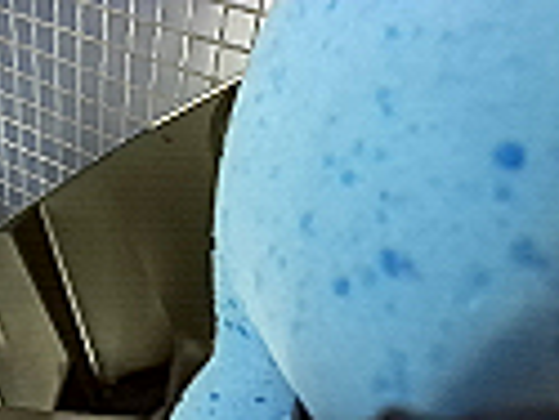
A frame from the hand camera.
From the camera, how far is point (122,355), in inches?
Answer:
I'd say 18.7 in.
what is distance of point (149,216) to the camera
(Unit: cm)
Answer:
It's roughly 34.6 cm from the lens.
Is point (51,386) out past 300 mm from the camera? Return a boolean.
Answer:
True
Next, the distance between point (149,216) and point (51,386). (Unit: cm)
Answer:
About 34.4 cm apart.
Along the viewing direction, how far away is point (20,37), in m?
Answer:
It's roughly 0.688 m from the lens.
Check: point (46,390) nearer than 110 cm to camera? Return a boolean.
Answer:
True
